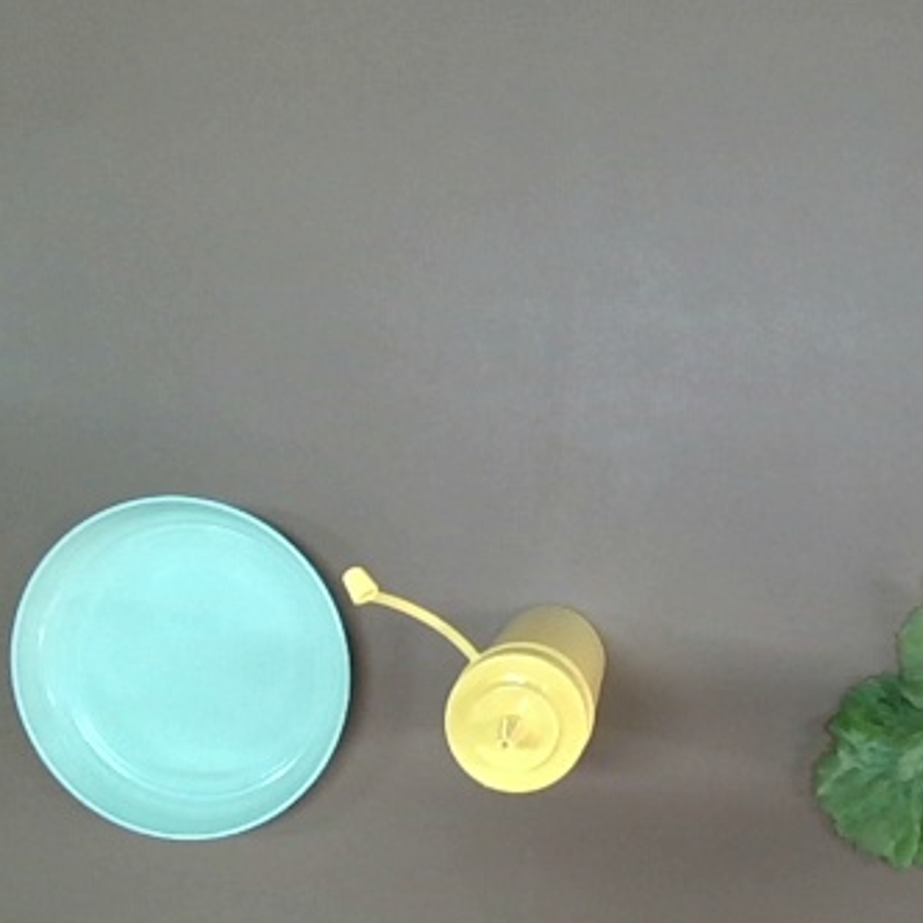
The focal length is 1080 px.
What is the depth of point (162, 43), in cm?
59.9
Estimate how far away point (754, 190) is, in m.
0.590
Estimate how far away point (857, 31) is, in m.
0.579
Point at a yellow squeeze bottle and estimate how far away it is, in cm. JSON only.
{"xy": [521, 704], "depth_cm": 45.0}
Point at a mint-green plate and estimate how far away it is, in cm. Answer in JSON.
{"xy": [182, 663], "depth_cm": 62.8}
